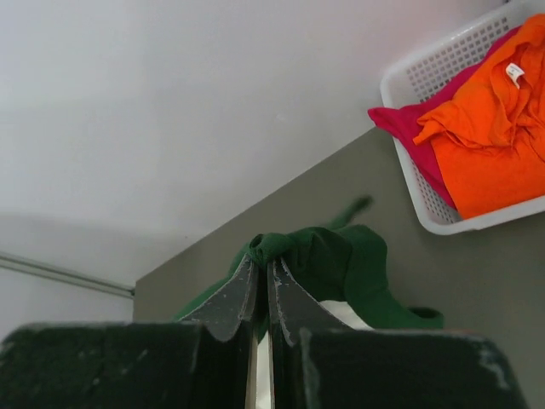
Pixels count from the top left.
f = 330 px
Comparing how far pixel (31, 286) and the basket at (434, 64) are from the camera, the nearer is the basket at (434, 64).
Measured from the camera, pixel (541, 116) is 420 millimeters away.
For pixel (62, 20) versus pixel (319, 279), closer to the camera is pixel (319, 279).
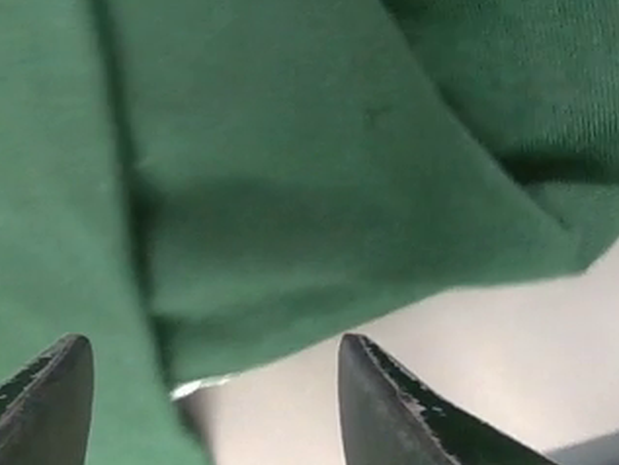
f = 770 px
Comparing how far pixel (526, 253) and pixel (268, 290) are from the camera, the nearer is pixel (526, 253).
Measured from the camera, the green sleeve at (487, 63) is 142 millimeters away.
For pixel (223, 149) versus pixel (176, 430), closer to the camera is pixel (223, 149).
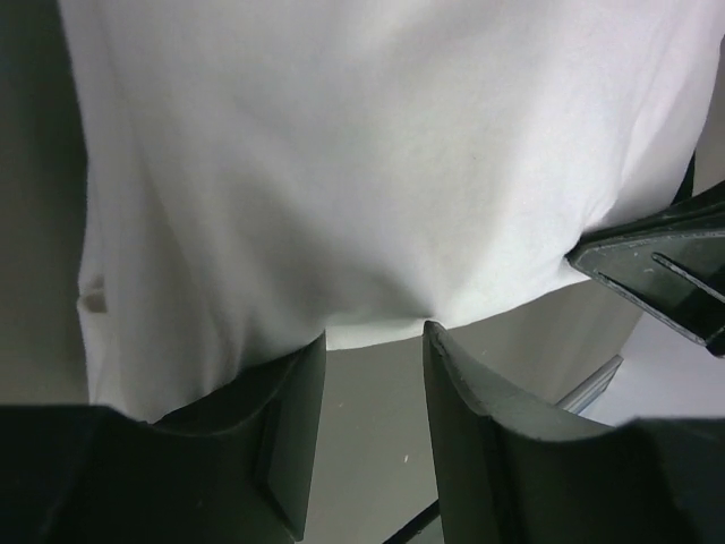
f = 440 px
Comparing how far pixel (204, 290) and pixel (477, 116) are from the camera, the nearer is pixel (204, 290).
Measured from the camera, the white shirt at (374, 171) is 113 millimeters away.
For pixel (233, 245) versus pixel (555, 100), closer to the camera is pixel (233, 245).
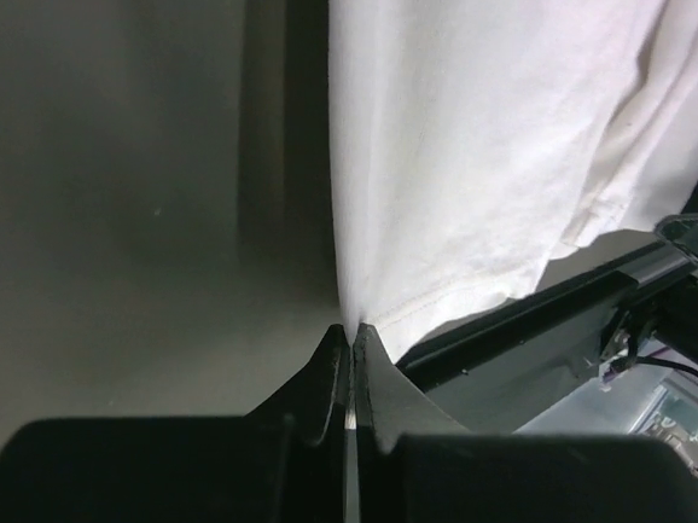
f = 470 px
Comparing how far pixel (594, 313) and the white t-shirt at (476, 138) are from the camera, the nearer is the white t-shirt at (476, 138).
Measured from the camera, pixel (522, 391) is 347 millimeters away.
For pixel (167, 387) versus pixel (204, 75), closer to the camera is pixel (204, 75).
